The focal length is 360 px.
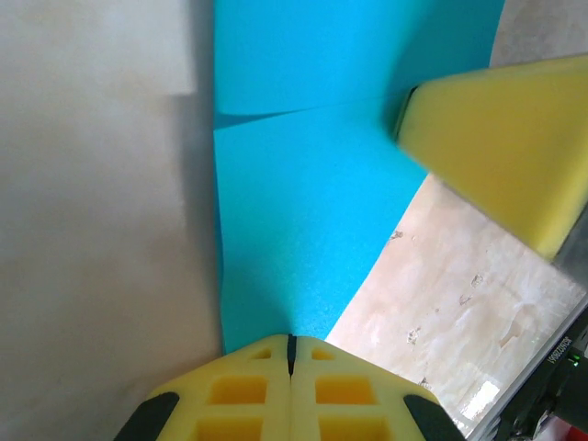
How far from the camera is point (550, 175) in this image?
0.064m

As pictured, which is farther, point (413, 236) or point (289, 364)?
point (413, 236)

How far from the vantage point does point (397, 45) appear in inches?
3.27

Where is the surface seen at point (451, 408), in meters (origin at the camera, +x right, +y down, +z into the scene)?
(0.092, 0.104, 0.201)

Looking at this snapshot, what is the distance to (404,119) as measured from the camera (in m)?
0.084

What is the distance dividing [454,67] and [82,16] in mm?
91

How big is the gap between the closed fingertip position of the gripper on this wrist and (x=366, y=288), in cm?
3.2

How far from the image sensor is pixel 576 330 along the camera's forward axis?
355mm

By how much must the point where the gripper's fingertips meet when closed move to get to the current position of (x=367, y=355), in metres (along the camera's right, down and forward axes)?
(0.026, 0.011, 0.030)

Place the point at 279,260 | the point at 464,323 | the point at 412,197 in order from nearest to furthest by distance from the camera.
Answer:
the point at 279,260 < the point at 412,197 < the point at 464,323

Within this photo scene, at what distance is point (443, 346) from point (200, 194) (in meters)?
0.144

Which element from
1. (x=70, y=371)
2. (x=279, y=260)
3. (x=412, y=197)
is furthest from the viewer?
(x=412, y=197)

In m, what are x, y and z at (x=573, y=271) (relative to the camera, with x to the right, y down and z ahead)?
(0.054, 0.009, 0.067)

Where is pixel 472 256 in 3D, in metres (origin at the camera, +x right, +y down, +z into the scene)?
(0.078, 0.014, 0.151)

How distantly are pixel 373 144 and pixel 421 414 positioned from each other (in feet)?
0.193

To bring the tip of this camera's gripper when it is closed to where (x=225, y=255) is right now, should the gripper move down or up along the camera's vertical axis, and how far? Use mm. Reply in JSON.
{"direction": "up", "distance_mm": 28}

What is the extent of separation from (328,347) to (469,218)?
3.44 inches

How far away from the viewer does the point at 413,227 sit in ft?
0.379

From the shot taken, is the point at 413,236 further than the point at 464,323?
No

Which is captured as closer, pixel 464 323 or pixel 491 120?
pixel 491 120

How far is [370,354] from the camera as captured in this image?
12.4 cm

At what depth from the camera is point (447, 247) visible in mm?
135

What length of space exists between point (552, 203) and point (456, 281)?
0.092 m

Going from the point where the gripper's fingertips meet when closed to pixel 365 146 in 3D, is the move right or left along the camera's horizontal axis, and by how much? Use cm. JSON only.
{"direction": "right", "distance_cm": 1.8}

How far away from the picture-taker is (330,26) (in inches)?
2.76

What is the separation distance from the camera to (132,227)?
0.200ft
